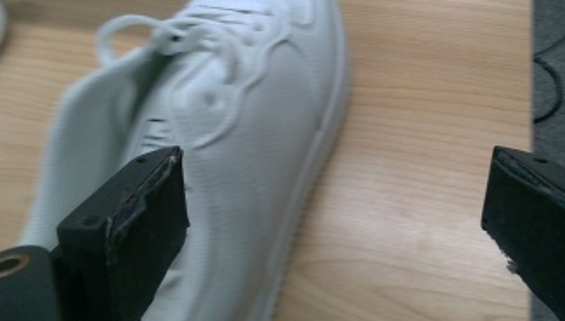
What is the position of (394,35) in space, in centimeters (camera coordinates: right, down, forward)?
(7.9, -8.8, 25.9)

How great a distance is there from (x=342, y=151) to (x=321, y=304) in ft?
0.283

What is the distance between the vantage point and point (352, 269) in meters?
0.194

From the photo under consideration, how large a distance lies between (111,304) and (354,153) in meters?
0.175

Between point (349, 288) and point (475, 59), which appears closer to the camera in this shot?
point (349, 288)

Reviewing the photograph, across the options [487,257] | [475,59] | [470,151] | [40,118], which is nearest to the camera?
[487,257]

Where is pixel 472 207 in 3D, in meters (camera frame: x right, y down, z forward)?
(0.101, 0.025, 0.196)

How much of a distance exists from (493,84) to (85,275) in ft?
0.787

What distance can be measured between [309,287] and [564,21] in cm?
133.3

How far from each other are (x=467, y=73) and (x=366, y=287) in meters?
0.148

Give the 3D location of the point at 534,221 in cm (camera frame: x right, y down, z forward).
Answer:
(5.2, 1.2, 7.5)

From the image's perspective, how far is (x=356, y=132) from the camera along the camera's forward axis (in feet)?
0.755

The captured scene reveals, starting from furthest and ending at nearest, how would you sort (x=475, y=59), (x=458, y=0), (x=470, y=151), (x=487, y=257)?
(x=458, y=0)
(x=475, y=59)
(x=470, y=151)
(x=487, y=257)

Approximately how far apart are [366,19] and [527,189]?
0.225m

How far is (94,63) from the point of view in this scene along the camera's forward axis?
308 mm

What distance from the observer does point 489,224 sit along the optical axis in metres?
0.090

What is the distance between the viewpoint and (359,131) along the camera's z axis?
230 millimetres

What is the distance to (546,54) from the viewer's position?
3.457 ft

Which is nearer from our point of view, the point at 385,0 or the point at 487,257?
the point at 487,257

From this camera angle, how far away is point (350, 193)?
213 mm

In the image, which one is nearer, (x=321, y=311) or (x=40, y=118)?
(x=321, y=311)

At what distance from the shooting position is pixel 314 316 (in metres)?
0.188

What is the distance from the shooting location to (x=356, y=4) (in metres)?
0.281
